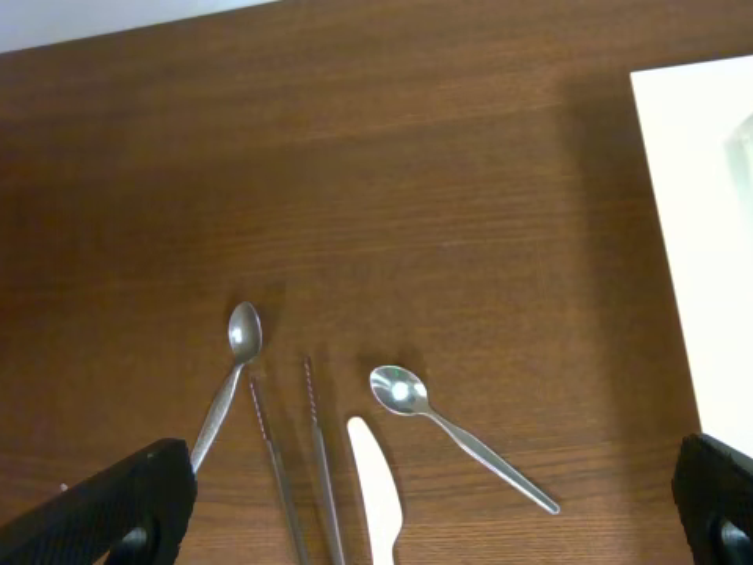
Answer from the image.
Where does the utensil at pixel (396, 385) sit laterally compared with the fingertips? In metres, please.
left: 0.028
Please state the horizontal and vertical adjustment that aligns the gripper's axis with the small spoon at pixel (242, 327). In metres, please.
left: 0.137 / down: 0.110
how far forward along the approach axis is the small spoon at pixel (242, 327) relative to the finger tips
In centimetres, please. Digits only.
23.3
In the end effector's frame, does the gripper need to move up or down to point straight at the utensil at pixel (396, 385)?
down
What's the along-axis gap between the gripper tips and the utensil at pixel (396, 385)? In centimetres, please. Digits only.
19.8
